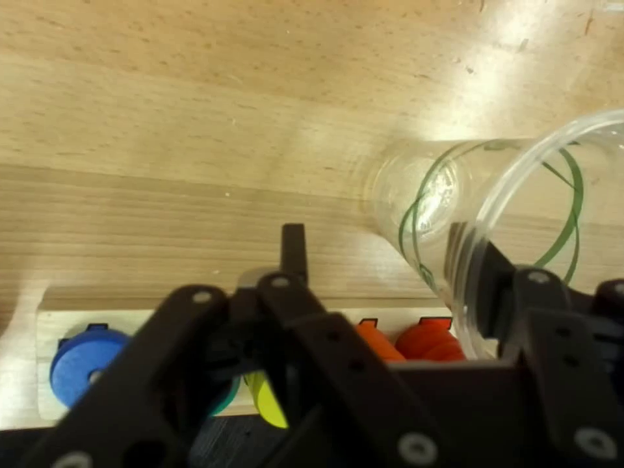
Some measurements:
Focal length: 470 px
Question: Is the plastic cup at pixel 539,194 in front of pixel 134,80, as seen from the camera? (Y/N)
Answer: N

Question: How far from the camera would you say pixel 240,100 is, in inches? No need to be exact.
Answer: roughly 8 in

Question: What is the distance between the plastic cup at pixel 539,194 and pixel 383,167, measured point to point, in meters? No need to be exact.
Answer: roughly 0.10 m

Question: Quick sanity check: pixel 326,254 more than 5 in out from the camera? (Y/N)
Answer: Y

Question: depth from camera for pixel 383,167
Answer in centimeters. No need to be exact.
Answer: roughly 24 cm

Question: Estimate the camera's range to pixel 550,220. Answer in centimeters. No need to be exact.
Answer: roughly 28 cm

